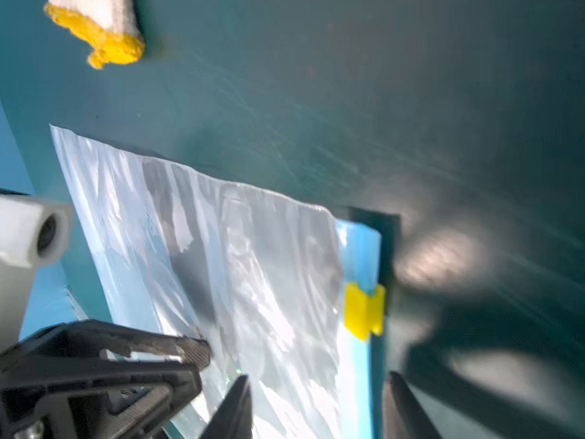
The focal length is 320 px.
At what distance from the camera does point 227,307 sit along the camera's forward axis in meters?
0.163

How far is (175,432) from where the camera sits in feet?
1.181

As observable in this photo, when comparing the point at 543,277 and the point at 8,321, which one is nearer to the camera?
the point at 543,277

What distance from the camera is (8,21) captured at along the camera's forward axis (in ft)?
0.901

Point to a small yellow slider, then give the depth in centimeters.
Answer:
[364, 309], 9.1 centimeters

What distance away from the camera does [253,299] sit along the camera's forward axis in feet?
0.468

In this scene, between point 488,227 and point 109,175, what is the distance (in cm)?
22.5

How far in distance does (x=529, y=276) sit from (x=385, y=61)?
50mm

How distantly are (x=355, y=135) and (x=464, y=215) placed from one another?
3.0cm

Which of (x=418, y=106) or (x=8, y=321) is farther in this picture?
(x=8, y=321)

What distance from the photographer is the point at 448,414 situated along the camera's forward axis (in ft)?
0.290

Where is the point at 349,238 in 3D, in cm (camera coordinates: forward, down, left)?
(9.1, 0.5, -1.6)

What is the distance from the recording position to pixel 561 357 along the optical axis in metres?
0.063

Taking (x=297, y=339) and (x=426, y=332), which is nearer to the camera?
(x=426, y=332)

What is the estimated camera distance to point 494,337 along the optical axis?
2.82 inches

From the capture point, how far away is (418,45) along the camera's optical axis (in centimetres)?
6.2

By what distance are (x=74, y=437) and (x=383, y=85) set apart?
0.597ft

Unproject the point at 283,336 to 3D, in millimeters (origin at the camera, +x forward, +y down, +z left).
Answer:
(136, 45, 3)
